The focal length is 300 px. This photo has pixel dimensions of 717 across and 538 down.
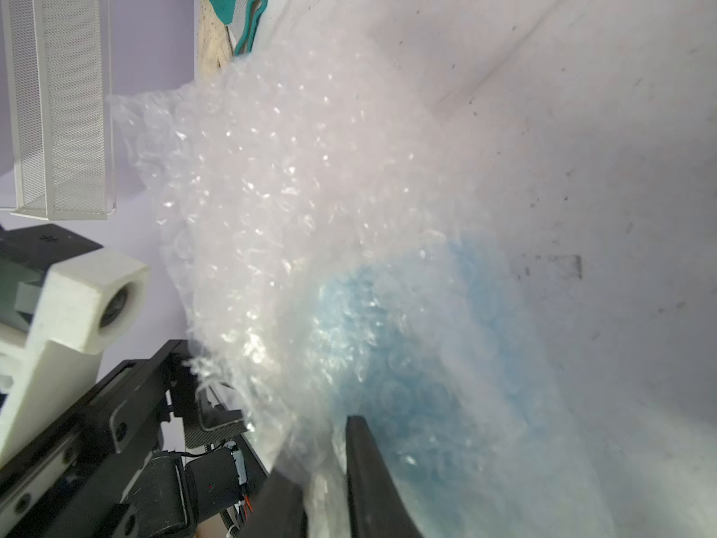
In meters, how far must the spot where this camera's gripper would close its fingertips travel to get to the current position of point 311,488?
0.015

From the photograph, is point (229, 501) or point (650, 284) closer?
point (650, 284)

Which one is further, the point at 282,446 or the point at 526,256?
the point at 526,256

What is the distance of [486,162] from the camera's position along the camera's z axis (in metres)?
0.147

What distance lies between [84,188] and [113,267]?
1.179 feet

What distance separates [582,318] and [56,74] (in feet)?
1.696

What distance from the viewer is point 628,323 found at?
0.118 meters

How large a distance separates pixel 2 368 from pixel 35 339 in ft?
0.121

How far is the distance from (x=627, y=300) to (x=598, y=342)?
17 mm

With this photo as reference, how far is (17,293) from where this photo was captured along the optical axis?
0.100 meters

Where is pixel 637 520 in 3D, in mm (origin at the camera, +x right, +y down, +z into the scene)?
(98, 83, 121)

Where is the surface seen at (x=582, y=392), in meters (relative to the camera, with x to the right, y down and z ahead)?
(0.086, 0.045, 0.129)

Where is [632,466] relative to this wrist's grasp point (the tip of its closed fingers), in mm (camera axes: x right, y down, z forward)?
(107, 17, 25)

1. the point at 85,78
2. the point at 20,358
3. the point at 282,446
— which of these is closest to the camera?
the point at 282,446

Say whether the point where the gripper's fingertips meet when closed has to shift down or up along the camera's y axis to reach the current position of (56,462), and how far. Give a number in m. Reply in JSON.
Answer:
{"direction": "down", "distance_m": 0.028}

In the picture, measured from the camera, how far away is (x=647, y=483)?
11.8cm

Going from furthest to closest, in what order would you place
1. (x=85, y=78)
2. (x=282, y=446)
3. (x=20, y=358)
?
(x=85, y=78) → (x=20, y=358) → (x=282, y=446)

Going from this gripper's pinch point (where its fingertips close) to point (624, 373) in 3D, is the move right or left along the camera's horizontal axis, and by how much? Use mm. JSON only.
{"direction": "right", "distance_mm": 104}

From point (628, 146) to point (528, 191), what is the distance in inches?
1.25

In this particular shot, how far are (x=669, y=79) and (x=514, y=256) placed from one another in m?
0.069

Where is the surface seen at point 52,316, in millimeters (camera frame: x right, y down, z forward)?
(-114, 17, 101)

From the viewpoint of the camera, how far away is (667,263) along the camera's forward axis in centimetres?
11.0

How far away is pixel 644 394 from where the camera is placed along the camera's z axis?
0.384 feet

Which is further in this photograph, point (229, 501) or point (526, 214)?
point (229, 501)

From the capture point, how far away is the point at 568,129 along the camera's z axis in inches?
4.94

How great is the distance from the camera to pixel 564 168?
0.418 feet

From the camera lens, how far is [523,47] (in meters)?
0.134
